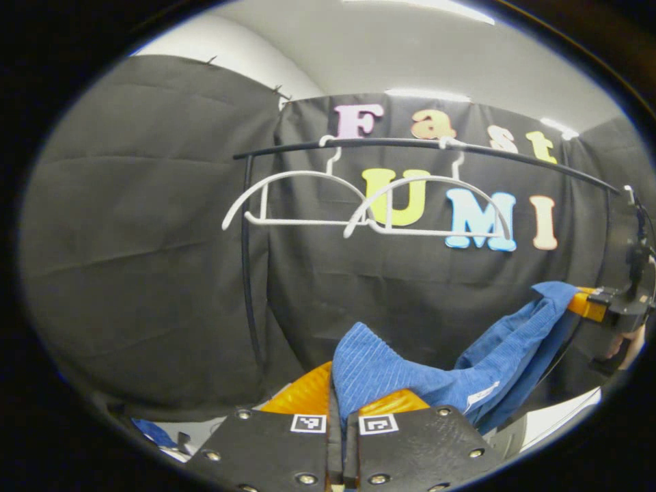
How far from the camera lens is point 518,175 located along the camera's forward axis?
780 mm

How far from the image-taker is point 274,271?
117.7 centimetres

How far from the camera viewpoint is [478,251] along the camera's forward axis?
2.710 feet

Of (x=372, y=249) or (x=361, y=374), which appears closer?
(x=361, y=374)

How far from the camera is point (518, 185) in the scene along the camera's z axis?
0.785 metres

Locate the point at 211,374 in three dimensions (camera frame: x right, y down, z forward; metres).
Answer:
(-0.583, 0.700, 0.776)

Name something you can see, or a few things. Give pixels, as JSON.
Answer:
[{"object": "blue ribbed cloth garment", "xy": [458, 372]}]

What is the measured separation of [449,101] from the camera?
90.9 cm

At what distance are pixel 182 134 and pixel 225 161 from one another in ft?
0.958

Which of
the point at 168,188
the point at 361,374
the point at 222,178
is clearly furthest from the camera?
the point at 222,178

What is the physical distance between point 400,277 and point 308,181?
730 millimetres

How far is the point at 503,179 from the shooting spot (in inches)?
32.57

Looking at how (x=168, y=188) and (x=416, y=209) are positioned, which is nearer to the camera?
(x=168, y=188)

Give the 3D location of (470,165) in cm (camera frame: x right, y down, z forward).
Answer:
(74.2, -48.9, 90.0)

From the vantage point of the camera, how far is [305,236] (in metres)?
1.105

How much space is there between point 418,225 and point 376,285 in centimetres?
39.4

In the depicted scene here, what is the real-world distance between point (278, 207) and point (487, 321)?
1.272m

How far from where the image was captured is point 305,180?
1.129 m
